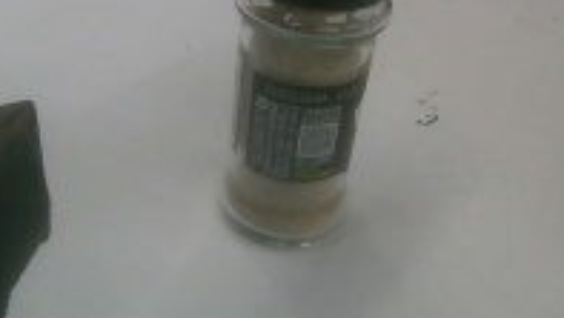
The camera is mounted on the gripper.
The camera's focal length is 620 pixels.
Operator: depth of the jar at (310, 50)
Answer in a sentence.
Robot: The depth of the jar at (310, 50) is 0.153 metres.
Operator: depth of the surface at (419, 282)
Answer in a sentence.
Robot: The depth of the surface at (419, 282) is 0.197 metres.
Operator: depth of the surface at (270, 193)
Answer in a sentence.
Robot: The depth of the surface at (270, 193) is 0.185 metres.
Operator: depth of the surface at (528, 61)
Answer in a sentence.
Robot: The depth of the surface at (528, 61) is 0.317 metres.
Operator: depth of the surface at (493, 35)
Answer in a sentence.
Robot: The depth of the surface at (493, 35) is 0.336 metres.
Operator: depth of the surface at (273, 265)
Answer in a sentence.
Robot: The depth of the surface at (273, 265) is 0.195 metres.
